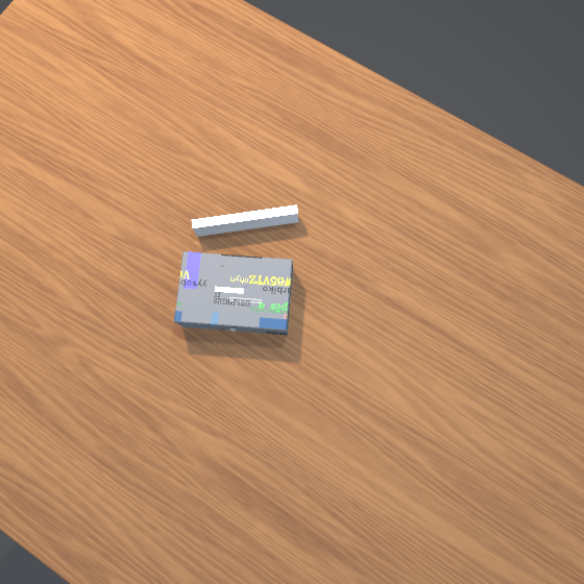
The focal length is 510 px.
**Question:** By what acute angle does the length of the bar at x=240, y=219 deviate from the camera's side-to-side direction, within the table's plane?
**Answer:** around 8 deg

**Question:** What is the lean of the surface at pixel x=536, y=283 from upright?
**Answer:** around 90 deg

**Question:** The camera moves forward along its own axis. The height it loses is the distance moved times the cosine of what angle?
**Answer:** around 12 deg

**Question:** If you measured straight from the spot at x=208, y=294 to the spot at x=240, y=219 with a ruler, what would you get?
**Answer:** around 75 millimeters

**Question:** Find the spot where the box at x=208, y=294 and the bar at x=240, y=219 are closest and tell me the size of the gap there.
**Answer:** around 24 millimeters

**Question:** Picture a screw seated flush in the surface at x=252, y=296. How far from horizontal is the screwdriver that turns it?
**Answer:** around 90 deg

